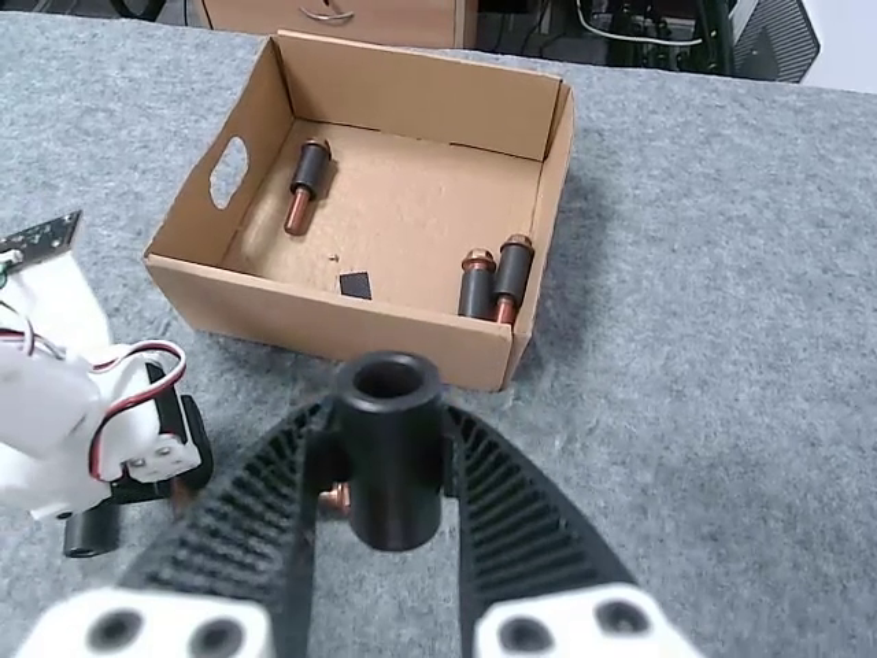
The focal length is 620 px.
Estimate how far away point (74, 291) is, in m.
0.366
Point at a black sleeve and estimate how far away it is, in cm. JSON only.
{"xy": [392, 454], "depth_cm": 11.8}
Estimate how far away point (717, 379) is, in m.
0.337
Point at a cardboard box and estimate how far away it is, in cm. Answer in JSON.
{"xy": [336, 321], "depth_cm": 30.4}
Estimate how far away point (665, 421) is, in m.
0.325
